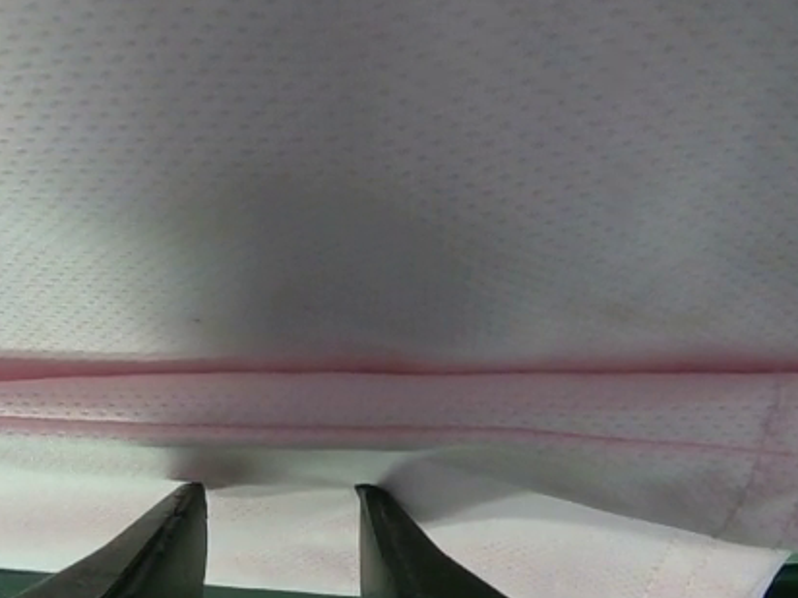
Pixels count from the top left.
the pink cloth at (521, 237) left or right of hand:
right
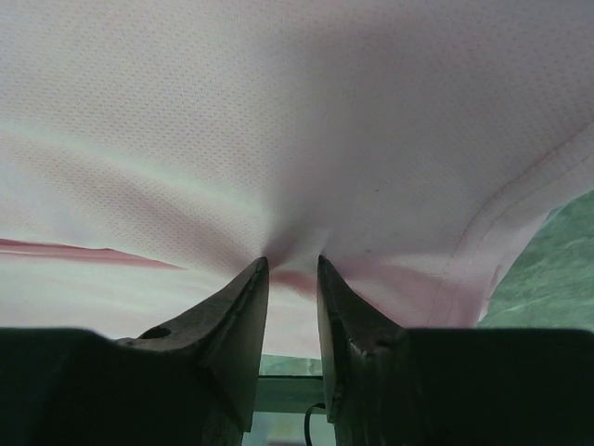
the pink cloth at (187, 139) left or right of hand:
left
